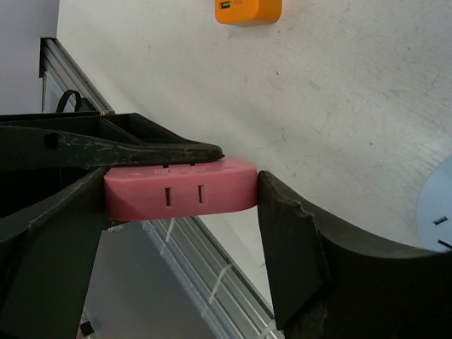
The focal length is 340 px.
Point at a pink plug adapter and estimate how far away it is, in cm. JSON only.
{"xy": [181, 189], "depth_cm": 13.1}
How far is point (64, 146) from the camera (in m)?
0.159
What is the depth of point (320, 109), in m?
0.264
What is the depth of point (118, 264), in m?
0.614
